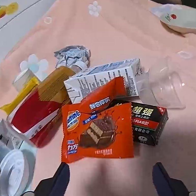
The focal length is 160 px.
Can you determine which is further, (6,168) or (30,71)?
(30,71)

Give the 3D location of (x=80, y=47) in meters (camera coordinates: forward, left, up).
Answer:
(0.372, 0.042, 0.124)

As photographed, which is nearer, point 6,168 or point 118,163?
point 118,163

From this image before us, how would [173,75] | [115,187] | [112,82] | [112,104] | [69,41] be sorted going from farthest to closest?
[69,41], [173,75], [112,104], [112,82], [115,187]

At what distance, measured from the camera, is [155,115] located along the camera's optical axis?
0.552 ft

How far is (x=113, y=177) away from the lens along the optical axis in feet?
0.512

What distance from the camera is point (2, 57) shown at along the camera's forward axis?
0.446 meters

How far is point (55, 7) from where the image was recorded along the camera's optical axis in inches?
16.58

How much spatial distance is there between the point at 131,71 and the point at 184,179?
0.138 meters

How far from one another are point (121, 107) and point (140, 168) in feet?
0.228

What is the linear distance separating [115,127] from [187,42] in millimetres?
243

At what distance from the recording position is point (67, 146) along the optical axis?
195 mm

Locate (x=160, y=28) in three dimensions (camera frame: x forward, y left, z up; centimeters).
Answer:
(33.9, -14.7, 17.5)

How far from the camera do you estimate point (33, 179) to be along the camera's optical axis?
0.671 ft

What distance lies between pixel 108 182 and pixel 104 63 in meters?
0.253

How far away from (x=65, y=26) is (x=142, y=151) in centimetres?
40.5

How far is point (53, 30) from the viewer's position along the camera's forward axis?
1.428 feet

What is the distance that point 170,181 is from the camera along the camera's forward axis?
3.02 inches

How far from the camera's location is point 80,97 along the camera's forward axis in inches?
9.43

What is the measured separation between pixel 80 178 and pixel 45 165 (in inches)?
2.91

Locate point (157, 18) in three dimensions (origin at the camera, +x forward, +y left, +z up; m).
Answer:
(0.359, -0.149, 0.219)

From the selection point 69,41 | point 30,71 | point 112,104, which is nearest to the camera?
point 112,104

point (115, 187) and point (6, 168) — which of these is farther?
point (6, 168)
